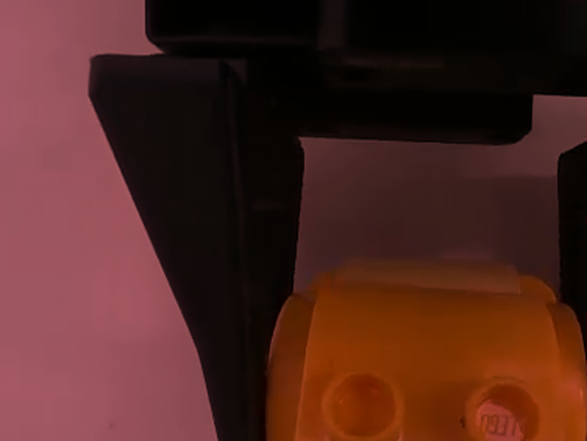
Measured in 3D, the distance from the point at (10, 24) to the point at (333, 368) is 0.191m.
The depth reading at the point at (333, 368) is 0.075m.
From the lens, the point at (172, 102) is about 0.084m away.
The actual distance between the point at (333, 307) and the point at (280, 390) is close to 0.016m.
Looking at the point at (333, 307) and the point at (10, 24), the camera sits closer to the point at (333, 307).
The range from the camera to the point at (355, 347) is 0.076m.
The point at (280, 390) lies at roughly 0.087m from the camera.
